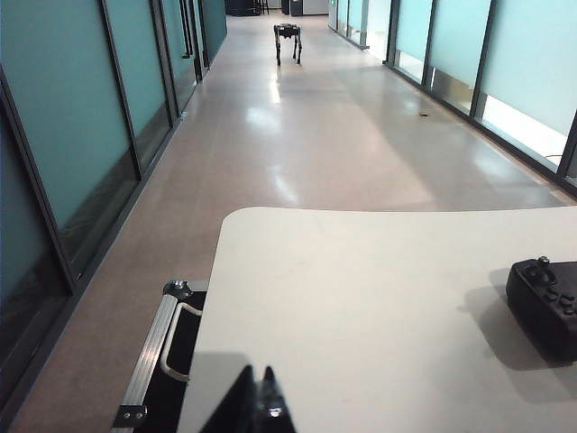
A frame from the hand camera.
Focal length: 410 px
Question: what depth is the point at (311, 21) at
Answer: 7.56m

Question: what depth is the point at (420, 70) at
Answer: 4.31m

Question: what depth is the point at (194, 123) at
Answer: 3.39m

